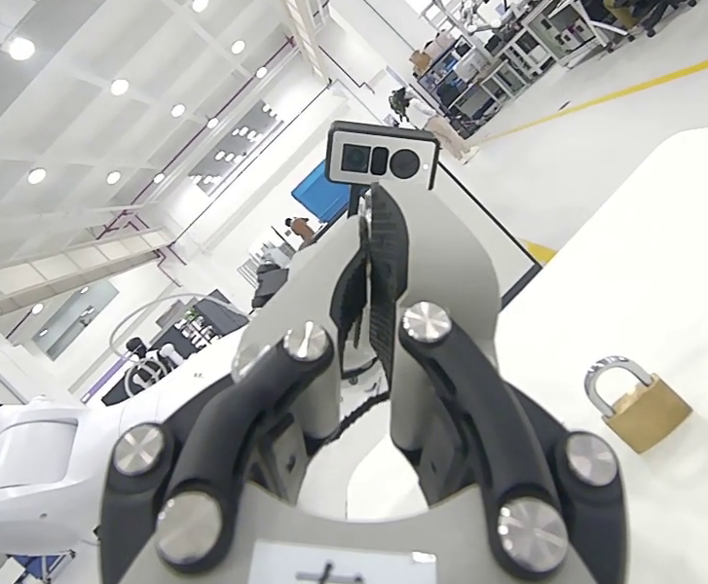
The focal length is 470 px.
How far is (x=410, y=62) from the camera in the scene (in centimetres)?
550.5

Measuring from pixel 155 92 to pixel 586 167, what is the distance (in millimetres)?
5236

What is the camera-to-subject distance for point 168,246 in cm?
722.9

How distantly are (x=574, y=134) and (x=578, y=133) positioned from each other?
0.216 ft

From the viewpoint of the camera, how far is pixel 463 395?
0.084m

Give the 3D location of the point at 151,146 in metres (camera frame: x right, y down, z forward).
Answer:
(-2.901, -2.100, 6.326)

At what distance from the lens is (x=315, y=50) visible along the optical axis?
6.137m

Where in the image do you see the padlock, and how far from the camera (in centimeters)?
(638, 400), 30.5 centimeters

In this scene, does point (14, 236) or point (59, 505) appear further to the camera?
point (14, 236)

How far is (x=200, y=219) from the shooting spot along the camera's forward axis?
7.026 m

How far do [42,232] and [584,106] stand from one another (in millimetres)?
6541

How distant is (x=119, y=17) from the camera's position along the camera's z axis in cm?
434.1

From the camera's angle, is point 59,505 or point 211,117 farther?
point 211,117

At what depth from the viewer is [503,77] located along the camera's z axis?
5.549m

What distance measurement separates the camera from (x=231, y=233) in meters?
6.911

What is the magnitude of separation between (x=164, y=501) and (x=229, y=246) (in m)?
7.185

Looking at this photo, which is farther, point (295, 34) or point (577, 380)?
point (295, 34)

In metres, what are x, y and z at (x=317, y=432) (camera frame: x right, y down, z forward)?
(-0.007, 0.028, 0.099)
